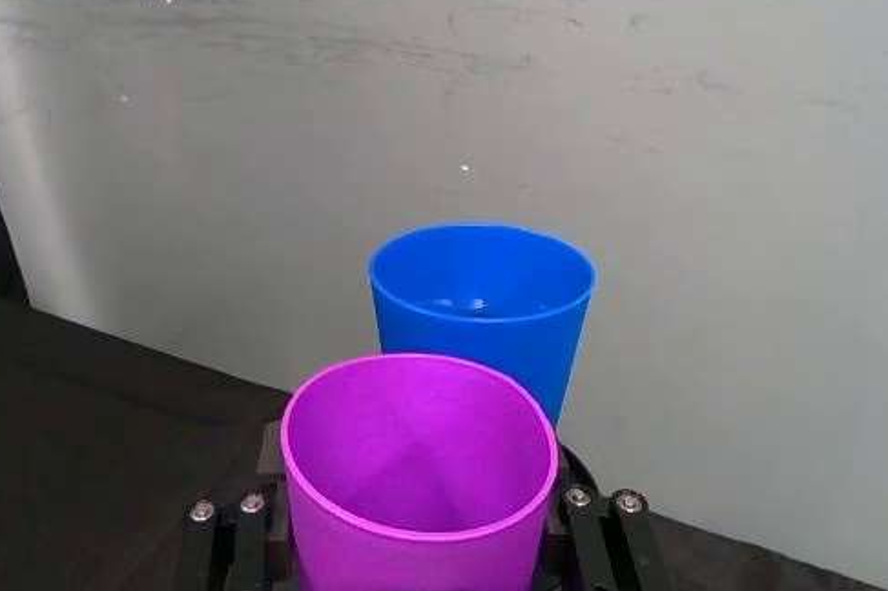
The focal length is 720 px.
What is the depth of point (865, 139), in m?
0.499
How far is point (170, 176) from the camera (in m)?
0.829
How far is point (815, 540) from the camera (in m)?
0.643
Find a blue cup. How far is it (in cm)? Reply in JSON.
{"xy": [484, 294], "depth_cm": 23.2}
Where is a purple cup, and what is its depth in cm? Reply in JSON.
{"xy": [413, 476], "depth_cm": 15.8}
